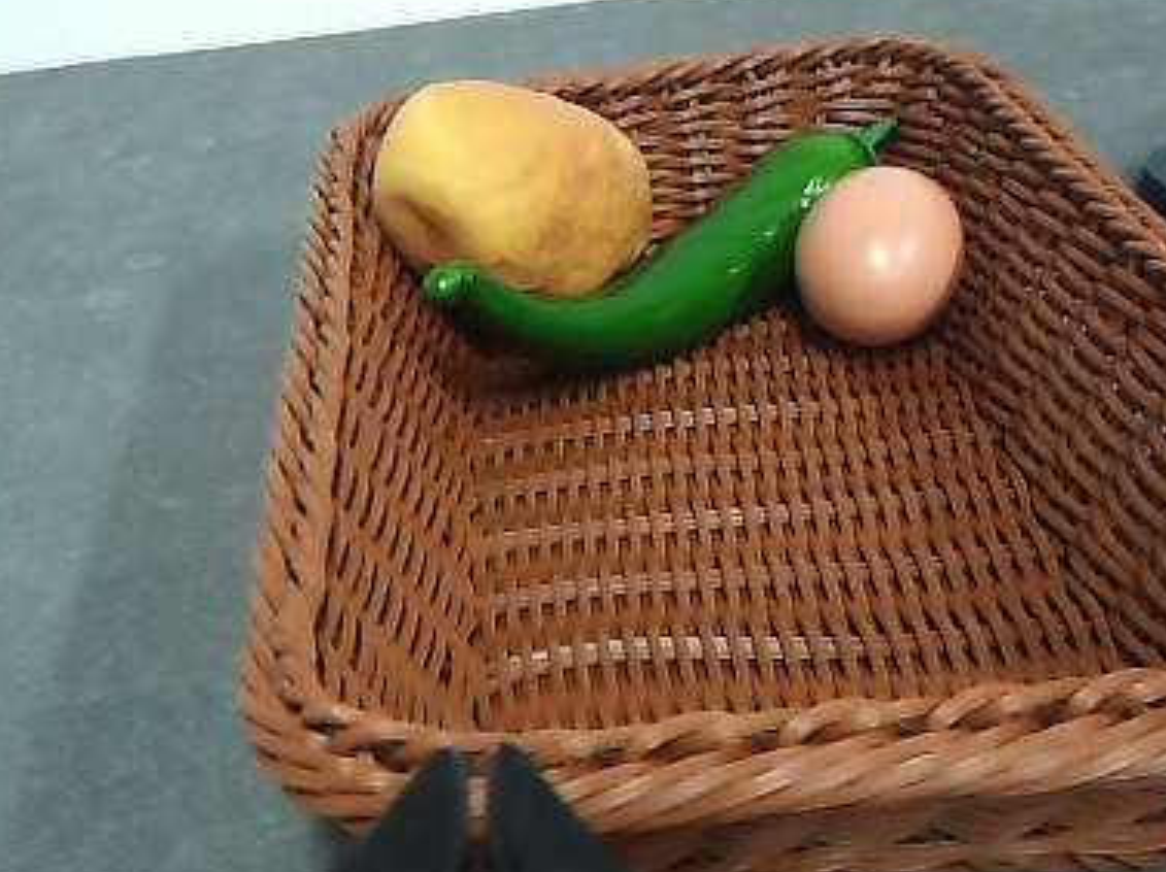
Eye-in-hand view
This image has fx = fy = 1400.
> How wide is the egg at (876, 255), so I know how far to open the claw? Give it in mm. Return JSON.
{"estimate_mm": 41}
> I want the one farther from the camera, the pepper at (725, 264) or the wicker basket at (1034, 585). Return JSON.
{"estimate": "pepper"}
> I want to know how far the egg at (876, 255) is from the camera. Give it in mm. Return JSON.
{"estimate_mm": 357}
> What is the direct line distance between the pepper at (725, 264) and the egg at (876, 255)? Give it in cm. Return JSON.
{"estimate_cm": 4.1}
